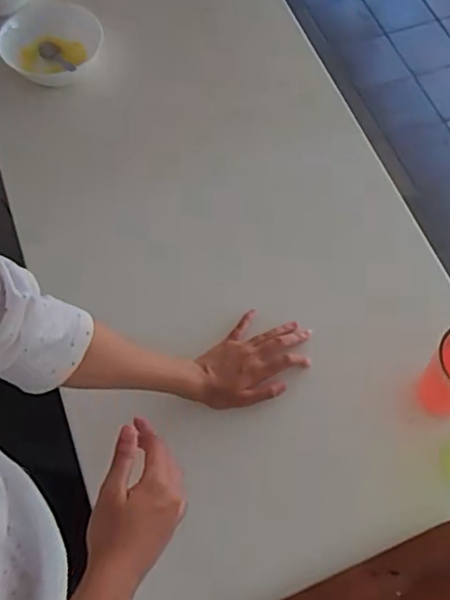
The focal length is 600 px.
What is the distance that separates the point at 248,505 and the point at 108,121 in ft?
2.018

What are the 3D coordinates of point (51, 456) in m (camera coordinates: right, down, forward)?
(-0.223, 0.203, 0.802)

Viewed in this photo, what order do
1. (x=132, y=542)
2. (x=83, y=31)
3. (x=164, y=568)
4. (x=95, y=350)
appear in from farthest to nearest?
(x=83, y=31) → (x=164, y=568) → (x=95, y=350) → (x=132, y=542)

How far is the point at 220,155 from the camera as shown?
940mm

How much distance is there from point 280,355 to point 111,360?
0.221 meters

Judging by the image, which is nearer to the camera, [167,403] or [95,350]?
[95,350]

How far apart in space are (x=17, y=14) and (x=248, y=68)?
348 mm

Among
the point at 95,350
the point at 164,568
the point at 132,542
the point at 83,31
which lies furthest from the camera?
the point at 83,31

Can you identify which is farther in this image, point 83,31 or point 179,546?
point 83,31

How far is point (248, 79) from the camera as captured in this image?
3.055 feet

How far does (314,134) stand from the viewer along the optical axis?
2.881 feet

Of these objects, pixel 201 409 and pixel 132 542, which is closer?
pixel 132 542

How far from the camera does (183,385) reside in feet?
2.084

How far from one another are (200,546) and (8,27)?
2.396ft

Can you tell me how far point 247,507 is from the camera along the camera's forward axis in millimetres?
707

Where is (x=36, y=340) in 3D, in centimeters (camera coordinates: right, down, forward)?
(-13.1, 2.8, 43.1)

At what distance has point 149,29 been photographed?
99.8 centimetres

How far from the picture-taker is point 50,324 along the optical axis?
442 millimetres

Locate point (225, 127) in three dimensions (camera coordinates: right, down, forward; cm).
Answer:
(0.2, -26.9, 93.6)

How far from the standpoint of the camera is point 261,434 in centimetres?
73.5

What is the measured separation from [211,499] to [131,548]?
267mm

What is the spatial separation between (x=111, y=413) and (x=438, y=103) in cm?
153.5

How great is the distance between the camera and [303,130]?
887 mm
